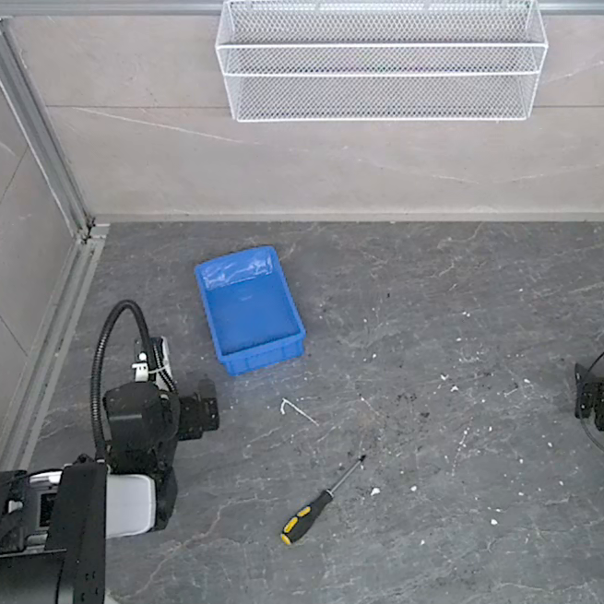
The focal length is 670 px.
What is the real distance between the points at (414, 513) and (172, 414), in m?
0.340
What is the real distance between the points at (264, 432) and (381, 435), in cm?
16.9
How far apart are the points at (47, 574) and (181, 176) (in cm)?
85.6
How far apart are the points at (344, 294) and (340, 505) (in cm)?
35.9
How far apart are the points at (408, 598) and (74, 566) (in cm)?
48.4
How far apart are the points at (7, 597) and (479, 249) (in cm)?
90.6
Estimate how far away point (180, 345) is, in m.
1.063
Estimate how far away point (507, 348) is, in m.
1.063
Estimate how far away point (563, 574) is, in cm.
84.1
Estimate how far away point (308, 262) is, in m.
1.177
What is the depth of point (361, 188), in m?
1.223
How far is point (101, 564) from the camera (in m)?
0.501
